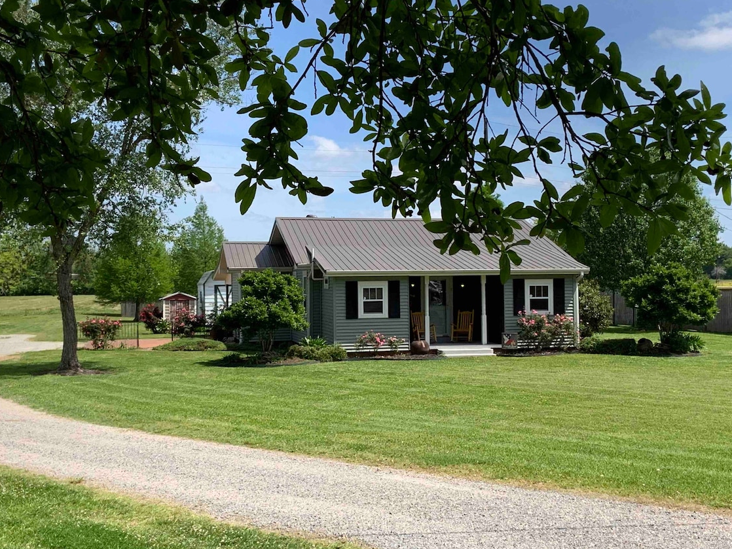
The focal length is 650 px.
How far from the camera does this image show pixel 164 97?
10.0 feet

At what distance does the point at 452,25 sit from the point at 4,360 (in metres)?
20.7

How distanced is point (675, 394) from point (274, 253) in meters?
15.9

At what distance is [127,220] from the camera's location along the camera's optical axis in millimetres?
15707

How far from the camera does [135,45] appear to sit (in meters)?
2.92

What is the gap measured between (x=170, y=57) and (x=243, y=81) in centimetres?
37

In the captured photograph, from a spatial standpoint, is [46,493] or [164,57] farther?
[46,493]

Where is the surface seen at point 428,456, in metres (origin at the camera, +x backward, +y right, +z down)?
(-7.37, 0.71, 2.06)

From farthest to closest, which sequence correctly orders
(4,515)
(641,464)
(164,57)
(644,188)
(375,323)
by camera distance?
(375,323)
(641,464)
(4,515)
(164,57)
(644,188)

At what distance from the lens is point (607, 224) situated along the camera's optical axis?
2306 mm

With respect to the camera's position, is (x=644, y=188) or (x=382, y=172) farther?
(x=382, y=172)

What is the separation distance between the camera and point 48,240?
15931 mm

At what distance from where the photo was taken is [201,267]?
1872 inches

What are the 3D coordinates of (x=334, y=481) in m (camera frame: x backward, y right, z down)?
(-6.45, -0.31, 2.05)

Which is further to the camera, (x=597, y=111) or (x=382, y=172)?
(x=382, y=172)

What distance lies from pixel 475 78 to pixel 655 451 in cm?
618

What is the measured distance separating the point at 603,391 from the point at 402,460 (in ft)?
21.5

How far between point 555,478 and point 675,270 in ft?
48.3

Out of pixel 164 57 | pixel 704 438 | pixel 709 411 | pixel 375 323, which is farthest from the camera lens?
pixel 375 323

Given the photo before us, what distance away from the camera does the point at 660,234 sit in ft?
6.57

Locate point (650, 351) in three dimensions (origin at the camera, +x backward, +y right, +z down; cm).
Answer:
(-1885, 829, 225)

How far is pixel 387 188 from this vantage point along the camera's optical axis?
3.16m

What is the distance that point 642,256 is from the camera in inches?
1224
